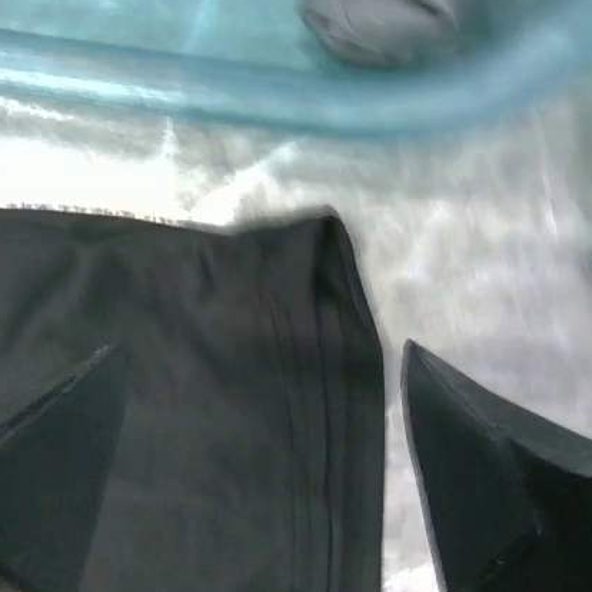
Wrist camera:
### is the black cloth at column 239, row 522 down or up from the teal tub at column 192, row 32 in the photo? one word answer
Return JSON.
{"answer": "down"}

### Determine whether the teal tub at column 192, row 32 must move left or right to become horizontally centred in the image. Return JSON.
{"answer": "right"}

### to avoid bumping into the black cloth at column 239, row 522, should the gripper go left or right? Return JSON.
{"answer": "right"}

